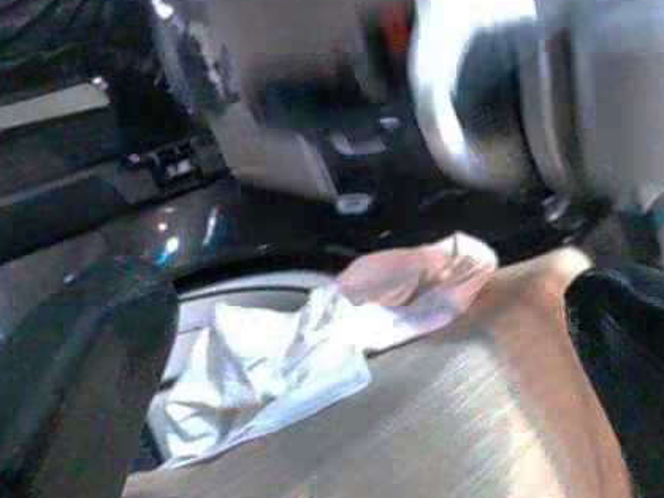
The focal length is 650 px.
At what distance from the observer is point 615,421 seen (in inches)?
3.58

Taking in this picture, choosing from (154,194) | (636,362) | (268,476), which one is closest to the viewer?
(636,362)

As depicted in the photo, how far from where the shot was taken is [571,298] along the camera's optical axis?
10.3 cm

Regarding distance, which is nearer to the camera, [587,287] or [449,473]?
[587,287]

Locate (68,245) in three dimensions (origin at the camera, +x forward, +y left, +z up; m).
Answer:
(0.538, 0.221, 0.003)

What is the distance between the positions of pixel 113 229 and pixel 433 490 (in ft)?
1.374

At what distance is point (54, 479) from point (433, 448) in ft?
0.588

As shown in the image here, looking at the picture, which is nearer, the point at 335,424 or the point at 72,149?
the point at 335,424

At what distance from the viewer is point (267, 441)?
232 millimetres

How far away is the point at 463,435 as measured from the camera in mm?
235

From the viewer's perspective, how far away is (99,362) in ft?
0.237

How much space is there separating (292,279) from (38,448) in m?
0.529

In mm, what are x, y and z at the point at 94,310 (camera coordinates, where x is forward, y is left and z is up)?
(76, 28, -7)

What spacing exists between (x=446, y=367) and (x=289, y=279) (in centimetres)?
36.1

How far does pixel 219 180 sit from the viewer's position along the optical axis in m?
0.614

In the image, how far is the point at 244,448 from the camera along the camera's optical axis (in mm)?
233

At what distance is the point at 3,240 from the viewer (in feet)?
1.652
